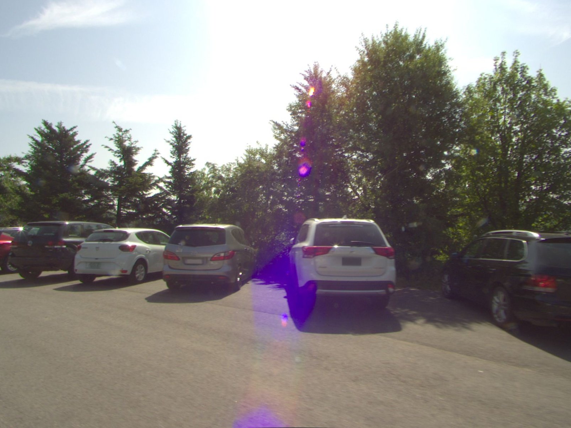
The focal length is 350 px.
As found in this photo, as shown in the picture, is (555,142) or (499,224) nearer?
(555,142)

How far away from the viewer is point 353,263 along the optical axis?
5877 mm

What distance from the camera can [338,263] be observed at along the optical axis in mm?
5870

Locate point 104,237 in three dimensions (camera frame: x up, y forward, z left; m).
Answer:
(-0.63, 9.72, 4.98)

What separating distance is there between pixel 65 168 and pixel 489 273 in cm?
2321

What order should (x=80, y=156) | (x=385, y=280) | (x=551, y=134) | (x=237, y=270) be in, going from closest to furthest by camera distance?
(x=385, y=280), (x=237, y=270), (x=551, y=134), (x=80, y=156)

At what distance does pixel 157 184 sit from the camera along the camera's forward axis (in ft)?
79.0

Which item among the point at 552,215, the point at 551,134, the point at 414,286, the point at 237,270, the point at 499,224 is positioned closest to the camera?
the point at 237,270

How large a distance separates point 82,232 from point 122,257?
2779mm

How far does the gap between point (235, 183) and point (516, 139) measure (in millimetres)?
12234

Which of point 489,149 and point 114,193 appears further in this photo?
point 114,193

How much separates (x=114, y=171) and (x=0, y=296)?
16934 mm

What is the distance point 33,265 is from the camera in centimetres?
991

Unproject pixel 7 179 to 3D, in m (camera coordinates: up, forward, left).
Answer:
(2.14, 22.79, 17.85)

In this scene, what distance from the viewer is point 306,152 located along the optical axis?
16.4 meters

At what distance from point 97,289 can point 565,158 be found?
52.3ft

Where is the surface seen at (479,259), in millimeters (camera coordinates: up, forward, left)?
(-805, 6351, -3545)

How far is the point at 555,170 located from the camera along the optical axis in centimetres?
1363

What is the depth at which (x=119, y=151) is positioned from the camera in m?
23.6

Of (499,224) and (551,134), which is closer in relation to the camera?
(551,134)

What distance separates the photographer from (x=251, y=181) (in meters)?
14.7

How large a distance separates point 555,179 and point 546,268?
9747 mm

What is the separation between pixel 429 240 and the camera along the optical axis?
11331 millimetres
